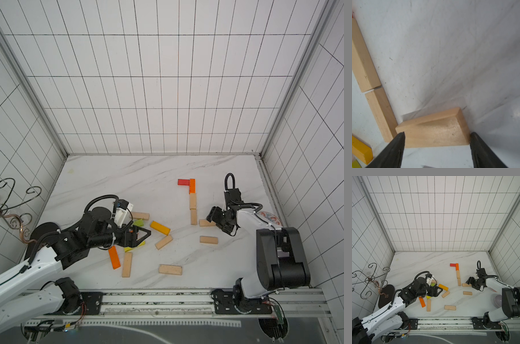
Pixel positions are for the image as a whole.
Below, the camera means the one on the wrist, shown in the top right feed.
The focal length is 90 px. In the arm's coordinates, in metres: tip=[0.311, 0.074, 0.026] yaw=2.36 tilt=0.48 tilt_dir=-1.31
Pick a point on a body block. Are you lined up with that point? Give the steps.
Body block: at (434, 129)
Spot straight below the gripper: (438, 136)
Offset right in the image: about -0.004 m
Offset up in the image: about 0.007 m
Image right, in the arm's axes = (cos(yaw), sin(yaw)) = (cos(2.36), sin(2.36)) = (-0.710, 0.704)
Image up, in the arm's axes = (-sin(yaw), cos(yaw)) = (-0.704, -0.710)
Move = offset right * image right + offset up * image up = -0.004 * (-0.710, 0.704) + 0.007 * (-0.704, -0.710) = (-0.002, -0.008) m
Target = tip + move = (0.311, 0.074) + (-0.002, -0.008) = (0.309, 0.066) m
Distance to move = sqrt((-0.002)^2 + (-0.008)^2) = 0.008 m
Lined up (within 0.02 m)? 0.008 < 0.02, so yes
